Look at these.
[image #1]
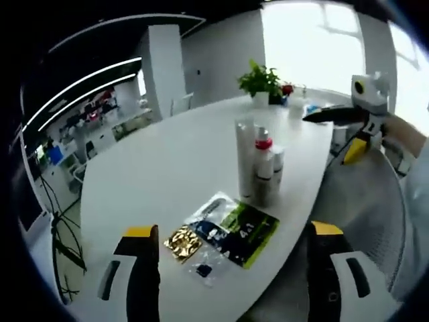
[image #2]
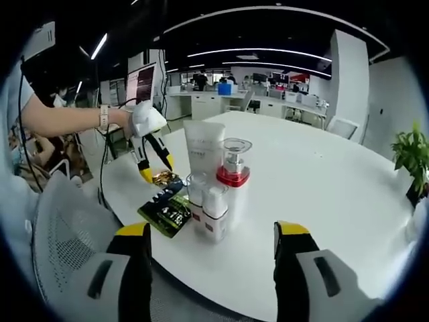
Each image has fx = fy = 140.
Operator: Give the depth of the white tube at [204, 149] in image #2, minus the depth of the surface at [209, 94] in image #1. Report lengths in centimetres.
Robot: -272.9 centimeters
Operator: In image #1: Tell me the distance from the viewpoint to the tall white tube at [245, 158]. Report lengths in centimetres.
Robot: 22.4 centimeters
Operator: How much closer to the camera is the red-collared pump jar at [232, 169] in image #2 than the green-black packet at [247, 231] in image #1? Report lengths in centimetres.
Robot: 7.0 centimeters
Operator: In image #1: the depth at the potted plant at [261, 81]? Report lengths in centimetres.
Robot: 94.3 centimeters
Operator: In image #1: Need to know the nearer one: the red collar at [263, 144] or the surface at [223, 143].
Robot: the red collar at [263, 144]
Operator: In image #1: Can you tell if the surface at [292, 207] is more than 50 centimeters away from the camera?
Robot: no
